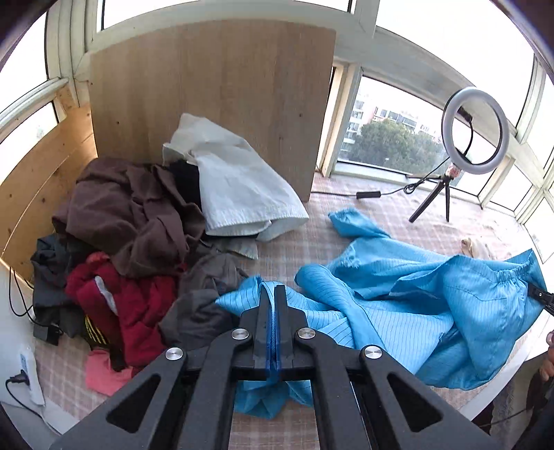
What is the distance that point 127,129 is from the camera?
374 millimetres

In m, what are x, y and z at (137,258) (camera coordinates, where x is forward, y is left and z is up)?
(0.207, 0.156, -0.028)

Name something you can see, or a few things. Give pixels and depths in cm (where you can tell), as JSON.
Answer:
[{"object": "checked tablecloth", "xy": [450, 235], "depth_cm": 47.9}, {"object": "wooden board", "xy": [215, 114], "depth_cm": 38.0}, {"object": "blue pinstriped garment", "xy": [409, 312]}]

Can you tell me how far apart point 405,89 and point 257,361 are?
628 millimetres

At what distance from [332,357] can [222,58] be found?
1.539 feet

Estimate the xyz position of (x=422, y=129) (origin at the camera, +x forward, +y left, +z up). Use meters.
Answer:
(0.488, -0.468, 0.328)

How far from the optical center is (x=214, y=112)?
0.376 metres

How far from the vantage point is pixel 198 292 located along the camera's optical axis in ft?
0.741

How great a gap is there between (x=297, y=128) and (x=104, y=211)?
37.4cm

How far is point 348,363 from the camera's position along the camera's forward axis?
0.208 feet

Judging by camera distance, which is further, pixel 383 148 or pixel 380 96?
pixel 383 148

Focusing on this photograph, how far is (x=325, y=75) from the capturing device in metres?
0.328

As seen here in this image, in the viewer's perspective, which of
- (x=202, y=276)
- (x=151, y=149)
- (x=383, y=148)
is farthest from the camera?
(x=383, y=148)

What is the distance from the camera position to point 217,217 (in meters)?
0.318

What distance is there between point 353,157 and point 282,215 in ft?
1.234

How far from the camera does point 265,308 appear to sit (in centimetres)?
9.7

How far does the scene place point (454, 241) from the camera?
0.466m

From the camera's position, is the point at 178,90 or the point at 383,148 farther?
the point at 383,148
